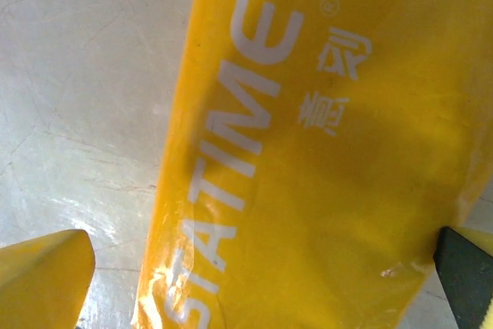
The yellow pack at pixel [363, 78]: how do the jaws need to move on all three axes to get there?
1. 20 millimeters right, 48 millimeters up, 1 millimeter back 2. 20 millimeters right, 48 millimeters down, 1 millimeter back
1. 20 millimeters right, 48 millimeters up, 1 millimeter back
